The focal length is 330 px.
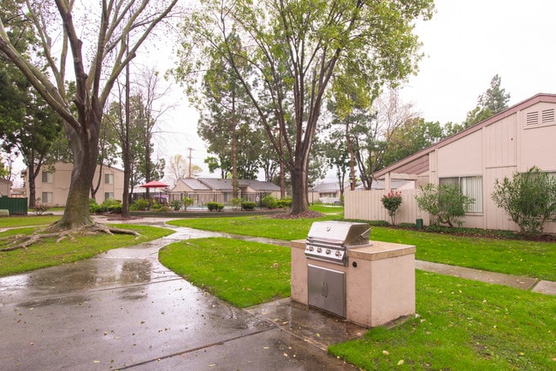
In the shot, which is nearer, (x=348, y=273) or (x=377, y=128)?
(x=348, y=273)

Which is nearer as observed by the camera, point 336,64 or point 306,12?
point 306,12

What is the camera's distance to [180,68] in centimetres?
1753

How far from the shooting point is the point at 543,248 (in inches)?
334

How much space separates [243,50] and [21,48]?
582 inches

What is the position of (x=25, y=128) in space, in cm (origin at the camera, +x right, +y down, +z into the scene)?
(-1770, -398, 2297)

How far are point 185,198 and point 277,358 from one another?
22721 millimetres

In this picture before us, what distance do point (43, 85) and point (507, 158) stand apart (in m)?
16.0

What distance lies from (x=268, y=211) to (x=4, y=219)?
17021 mm

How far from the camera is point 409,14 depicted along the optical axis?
1494cm

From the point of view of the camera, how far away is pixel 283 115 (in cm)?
1914

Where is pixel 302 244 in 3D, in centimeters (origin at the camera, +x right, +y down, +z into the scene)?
(33, 80, 439)

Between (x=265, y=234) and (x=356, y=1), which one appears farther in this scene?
(x=356, y=1)

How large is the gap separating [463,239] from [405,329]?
26.1ft

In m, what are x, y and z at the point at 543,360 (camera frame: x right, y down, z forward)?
(2.34, 1.54, 2.89)

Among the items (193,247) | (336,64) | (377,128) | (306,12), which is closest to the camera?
(193,247)

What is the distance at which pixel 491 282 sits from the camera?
5.49 m

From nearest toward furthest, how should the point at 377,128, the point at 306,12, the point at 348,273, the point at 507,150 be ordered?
the point at 348,273, the point at 507,150, the point at 306,12, the point at 377,128

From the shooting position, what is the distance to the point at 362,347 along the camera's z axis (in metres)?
3.10

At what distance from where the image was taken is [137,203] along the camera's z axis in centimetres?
2562

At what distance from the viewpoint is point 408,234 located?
11.2m

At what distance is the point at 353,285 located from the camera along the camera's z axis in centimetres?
368

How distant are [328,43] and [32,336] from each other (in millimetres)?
13988
